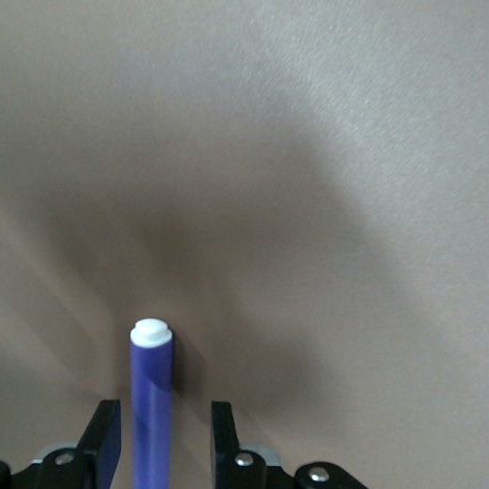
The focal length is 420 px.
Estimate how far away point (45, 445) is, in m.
0.179
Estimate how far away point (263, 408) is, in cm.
16.1
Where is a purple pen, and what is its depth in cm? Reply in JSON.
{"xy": [151, 335], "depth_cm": 15.0}
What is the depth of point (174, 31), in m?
0.127
